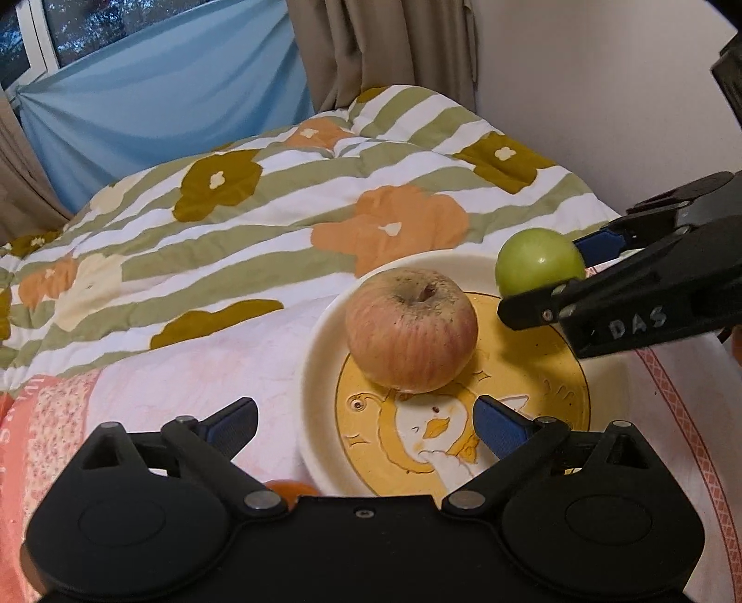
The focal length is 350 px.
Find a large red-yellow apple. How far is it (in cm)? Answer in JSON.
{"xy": [411, 323], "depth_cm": 16.3}
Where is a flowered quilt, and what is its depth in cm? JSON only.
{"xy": [189, 247], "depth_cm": 63.4}
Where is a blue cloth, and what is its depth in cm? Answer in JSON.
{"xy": [217, 74], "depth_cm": 94.8}
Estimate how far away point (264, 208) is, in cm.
66.7
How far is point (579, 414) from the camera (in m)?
0.179
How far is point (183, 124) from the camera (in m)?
1.035
